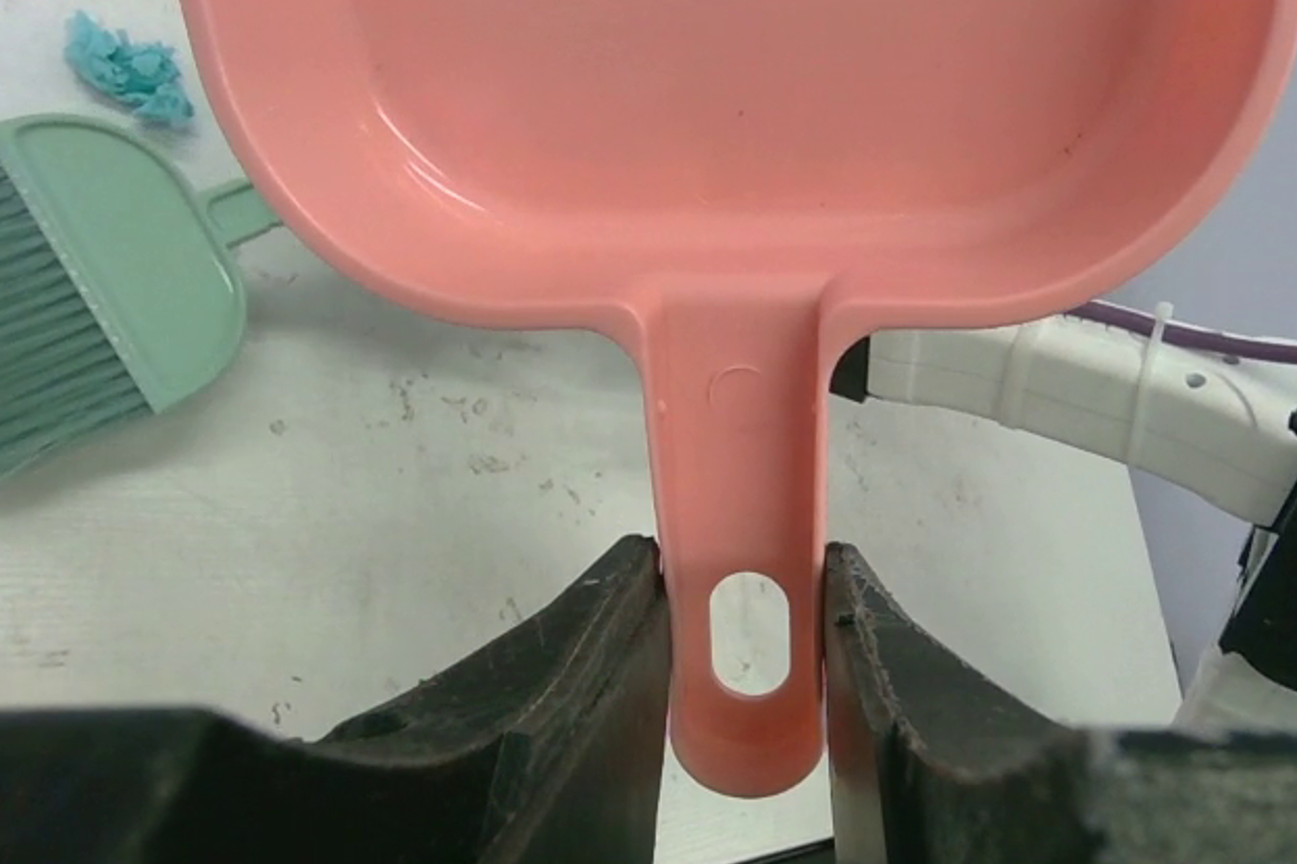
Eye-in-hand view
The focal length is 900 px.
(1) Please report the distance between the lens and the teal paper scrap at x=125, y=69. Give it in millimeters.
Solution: That's 410 mm.
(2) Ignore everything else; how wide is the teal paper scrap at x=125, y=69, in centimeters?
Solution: I'd estimate 3.2 cm.
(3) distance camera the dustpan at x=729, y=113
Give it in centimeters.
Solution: The depth is 13.8 cm.
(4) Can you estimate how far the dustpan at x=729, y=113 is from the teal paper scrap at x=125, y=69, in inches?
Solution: Best guess: 16.5 in.
